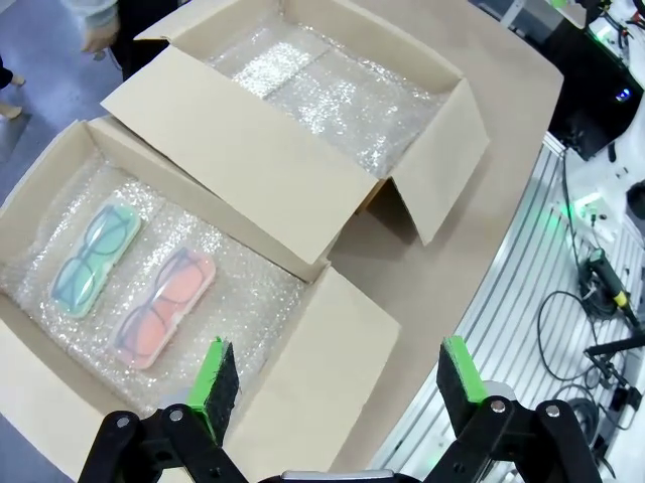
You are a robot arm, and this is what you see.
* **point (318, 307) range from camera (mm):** 343
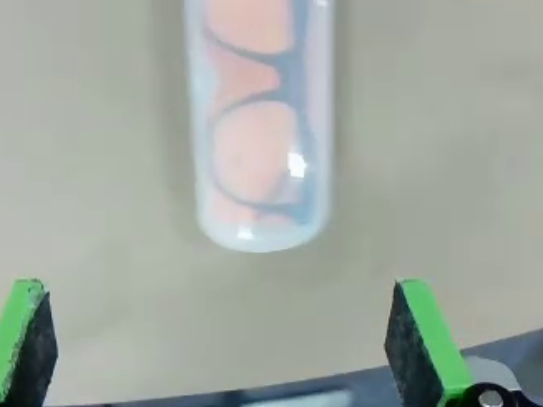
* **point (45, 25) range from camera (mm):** 259
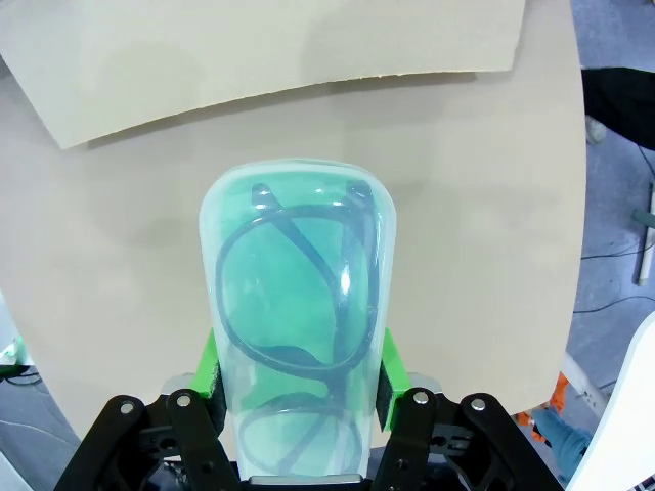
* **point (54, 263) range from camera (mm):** 283
